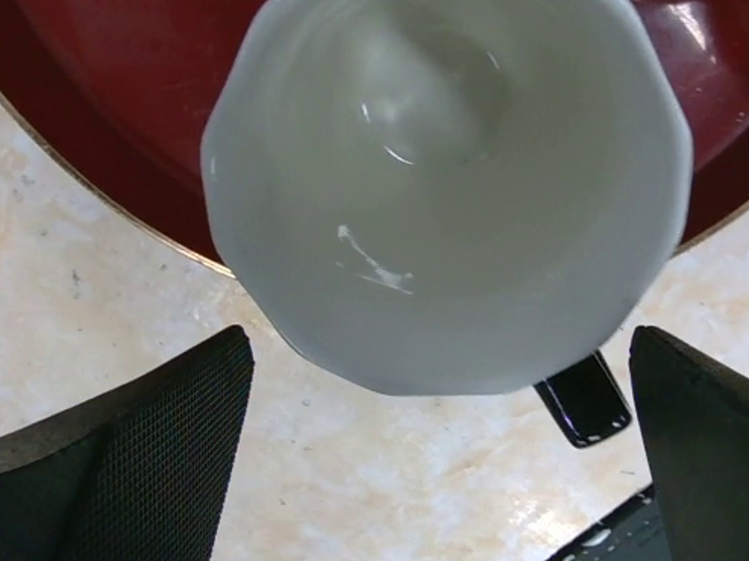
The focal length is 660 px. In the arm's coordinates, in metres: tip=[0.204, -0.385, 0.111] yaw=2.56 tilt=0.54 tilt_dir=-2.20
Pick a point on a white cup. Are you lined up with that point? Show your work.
White cup: pixel (475, 302)
Spot straight below the gripper: (439, 342)
Offset right in the image ≈ 0.006 m
Offset up in the image ≈ 0.018 m
Image right, in the arm's axes = (cos(yaw), sin(yaw)) = (cos(2.56), sin(2.56)) = (-0.836, 0.549)
Image up, in the arm's axes = (-sin(yaw), cos(yaw)) = (-0.549, -0.836)
Move = offset right * image right + offset up * image up = 0.006 * (-0.836, 0.549) + 0.018 * (-0.549, -0.836) = (-0.015, -0.012) m
Target = tip + move = (0.204, -0.385) + (-0.015, -0.012) = (0.189, -0.397) m
Length of the move = sqrt((-0.015)^2 + (-0.012)^2) = 0.019 m
Lined up (within 0.02 m)? 0.019 < 0.02, so yes
